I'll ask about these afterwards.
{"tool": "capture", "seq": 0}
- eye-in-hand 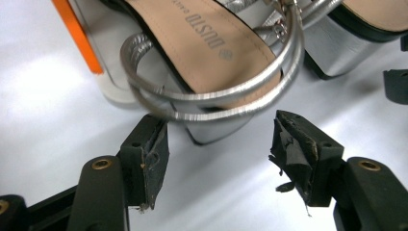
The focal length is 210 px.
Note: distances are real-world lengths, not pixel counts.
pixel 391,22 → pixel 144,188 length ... 17.0 centimeters
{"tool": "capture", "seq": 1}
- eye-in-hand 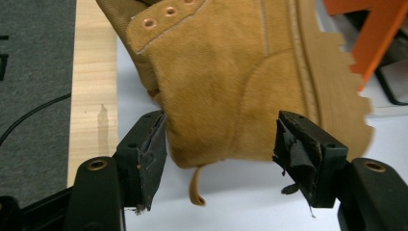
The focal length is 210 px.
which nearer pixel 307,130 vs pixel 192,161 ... pixel 307,130
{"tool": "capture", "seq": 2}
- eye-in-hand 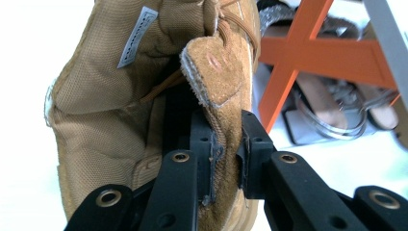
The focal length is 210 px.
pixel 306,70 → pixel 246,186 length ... 16.3 centimeters
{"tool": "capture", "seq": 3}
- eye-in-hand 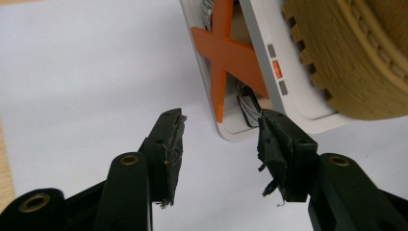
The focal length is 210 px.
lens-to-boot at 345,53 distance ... 11.9 centimeters
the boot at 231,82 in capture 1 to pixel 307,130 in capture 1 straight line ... 6.8 centimeters
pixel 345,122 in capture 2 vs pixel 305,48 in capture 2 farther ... pixel 345,122 in capture 2
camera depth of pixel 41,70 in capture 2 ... 21.5 centimeters
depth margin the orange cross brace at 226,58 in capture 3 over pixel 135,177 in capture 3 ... 14.5 centimeters
